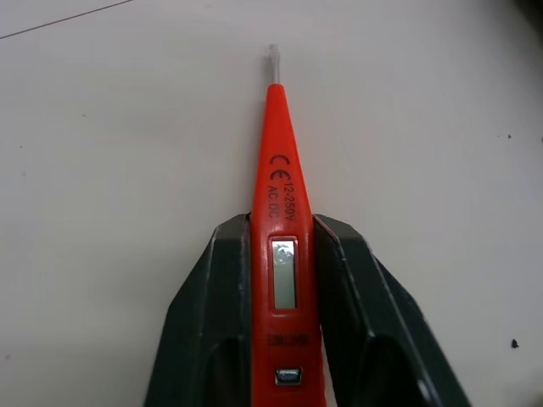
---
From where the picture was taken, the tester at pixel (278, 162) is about 9.4 cm away.
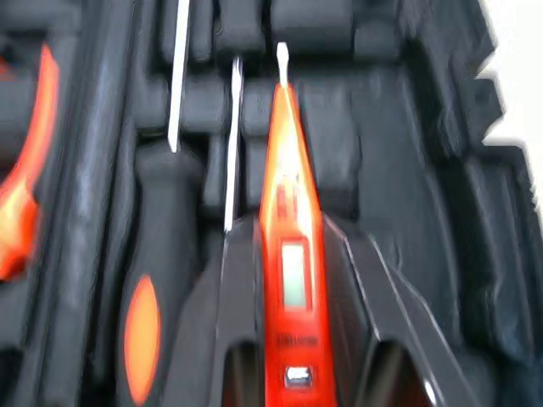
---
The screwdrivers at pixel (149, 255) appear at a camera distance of 10.4 cm.
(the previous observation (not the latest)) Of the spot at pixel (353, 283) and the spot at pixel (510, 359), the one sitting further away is the spot at pixel (510, 359).
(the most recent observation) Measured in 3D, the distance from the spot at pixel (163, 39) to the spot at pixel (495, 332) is 16.1 cm.
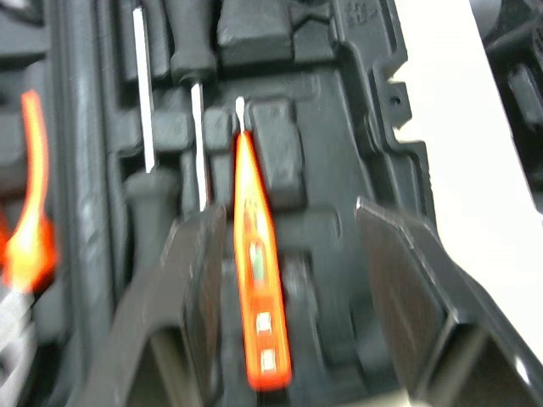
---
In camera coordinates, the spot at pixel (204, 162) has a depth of 15.1 cm.
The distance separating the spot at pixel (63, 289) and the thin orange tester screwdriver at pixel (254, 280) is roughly 7.9 cm.
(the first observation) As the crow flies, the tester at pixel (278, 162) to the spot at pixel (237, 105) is 3.1 cm.
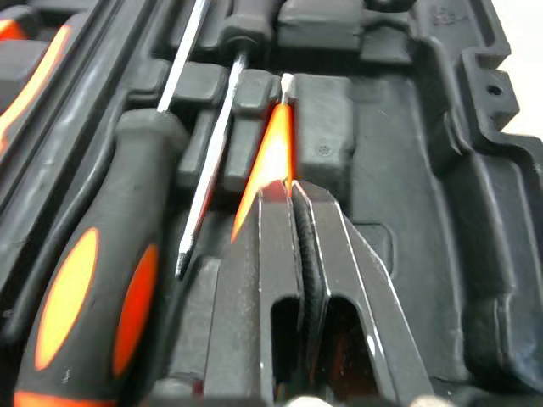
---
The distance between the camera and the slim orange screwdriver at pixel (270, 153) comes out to 10.9 cm.
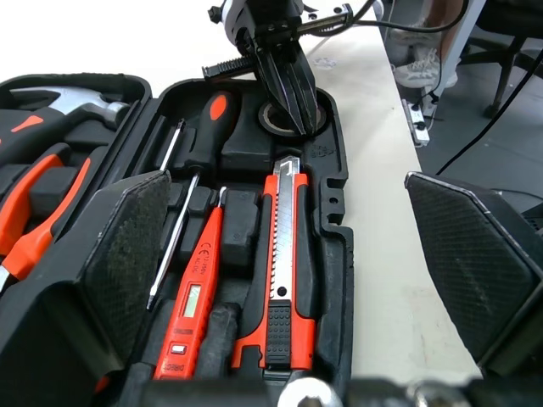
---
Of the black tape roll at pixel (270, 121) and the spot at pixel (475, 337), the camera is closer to the spot at pixel (475, 337).
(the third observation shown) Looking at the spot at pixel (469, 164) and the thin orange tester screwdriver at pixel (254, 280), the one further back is the spot at pixel (469, 164).
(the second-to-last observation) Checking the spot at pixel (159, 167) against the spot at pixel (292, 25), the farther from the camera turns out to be the spot at pixel (292, 25).
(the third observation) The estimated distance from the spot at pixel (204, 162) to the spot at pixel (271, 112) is 3.9 cm.
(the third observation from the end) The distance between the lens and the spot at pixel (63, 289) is 13.7 cm.
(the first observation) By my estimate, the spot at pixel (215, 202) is 9.9 cm from the camera.
